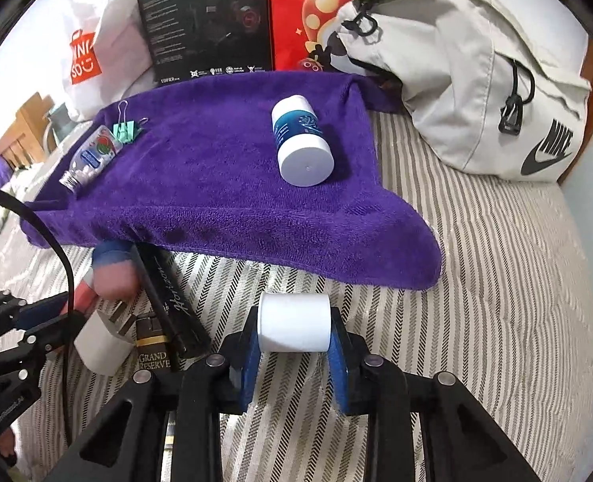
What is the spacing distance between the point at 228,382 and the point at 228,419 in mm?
51

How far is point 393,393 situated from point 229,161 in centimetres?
18.8

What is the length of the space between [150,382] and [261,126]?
21.9 cm

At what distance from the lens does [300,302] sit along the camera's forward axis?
0.104 m

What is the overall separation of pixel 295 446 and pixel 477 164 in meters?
0.252

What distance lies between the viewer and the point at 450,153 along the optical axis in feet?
0.597

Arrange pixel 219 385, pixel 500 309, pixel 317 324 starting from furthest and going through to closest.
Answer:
1. pixel 500 309
2. pixel 317 324
3. pixel 219 385

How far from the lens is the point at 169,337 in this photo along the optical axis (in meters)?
0.106

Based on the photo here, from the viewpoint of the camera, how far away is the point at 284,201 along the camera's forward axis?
16.2 centimetres

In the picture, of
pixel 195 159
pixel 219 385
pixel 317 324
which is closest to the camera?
pixel 219 385

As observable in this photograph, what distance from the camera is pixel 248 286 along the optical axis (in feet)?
0.443

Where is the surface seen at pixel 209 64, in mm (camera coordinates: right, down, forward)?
(-129, -270, 280)

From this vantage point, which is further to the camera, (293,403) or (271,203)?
(271,203)

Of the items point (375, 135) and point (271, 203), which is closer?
point (271, 203)

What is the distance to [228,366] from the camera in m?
0.074

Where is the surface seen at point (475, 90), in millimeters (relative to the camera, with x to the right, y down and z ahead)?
(137, -118, 122)

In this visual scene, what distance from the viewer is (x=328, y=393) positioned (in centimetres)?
10.3

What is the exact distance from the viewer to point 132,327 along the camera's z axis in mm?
119

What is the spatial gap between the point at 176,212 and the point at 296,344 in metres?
0.089

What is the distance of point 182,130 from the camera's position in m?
0.220

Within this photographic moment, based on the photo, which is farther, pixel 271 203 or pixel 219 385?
pixel 271 203

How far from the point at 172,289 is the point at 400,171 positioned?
190mm

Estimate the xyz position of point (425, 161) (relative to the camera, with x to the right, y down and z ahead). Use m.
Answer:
(0.120, -0.076, 0.196)
